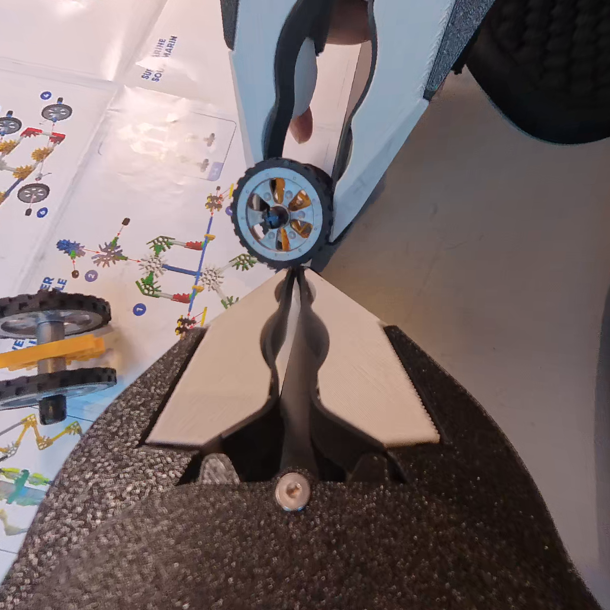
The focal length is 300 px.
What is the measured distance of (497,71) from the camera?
0.639 ft

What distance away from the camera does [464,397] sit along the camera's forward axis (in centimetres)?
7.5

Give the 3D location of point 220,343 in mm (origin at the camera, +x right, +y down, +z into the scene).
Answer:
(-26, 11, 90)

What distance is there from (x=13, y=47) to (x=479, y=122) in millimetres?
315

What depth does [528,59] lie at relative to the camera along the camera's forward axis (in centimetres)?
19.0

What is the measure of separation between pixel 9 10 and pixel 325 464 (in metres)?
0.36

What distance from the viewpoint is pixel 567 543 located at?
0.453 feet

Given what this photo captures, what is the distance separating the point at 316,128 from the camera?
192 mm

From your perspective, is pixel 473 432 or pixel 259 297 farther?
pixel 259 297

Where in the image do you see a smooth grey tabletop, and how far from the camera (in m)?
[486, 292], 0.168 m

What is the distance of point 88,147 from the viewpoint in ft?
0.59

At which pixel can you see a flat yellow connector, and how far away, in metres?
[45,354], 0.123 metres

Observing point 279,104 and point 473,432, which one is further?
point 279,104

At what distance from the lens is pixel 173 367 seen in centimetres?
8.1

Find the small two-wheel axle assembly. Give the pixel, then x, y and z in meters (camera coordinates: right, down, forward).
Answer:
(283, 211), at (-0.009, -0.038, 0.122)

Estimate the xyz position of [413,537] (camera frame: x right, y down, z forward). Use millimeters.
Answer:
(17, 36, 47)

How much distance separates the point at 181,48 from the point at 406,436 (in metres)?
0.27

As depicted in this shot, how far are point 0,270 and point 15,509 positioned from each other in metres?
0.12

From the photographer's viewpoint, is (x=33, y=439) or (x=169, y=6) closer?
(x=33, y=439)

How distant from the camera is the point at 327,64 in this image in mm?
205
